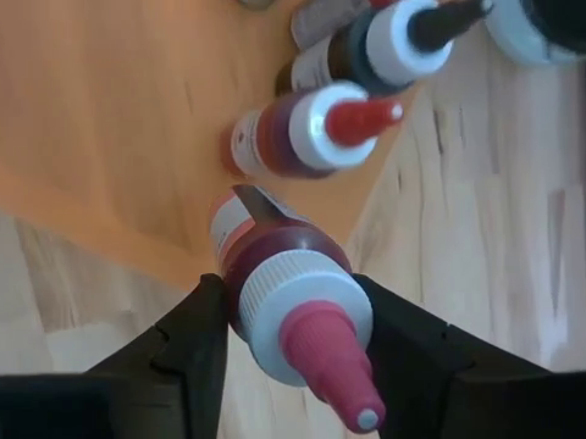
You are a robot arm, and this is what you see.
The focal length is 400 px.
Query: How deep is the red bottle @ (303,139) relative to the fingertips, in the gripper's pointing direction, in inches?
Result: Looking down the gripper's axis, the fingertips are behind the red bottle @ (303,139) by 1.4 inches.
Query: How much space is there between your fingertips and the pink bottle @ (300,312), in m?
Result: The pink bottle @ (300,312) lies roughly 0.027 meters from the fingertips.
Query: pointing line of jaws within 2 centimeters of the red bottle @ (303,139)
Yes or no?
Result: no
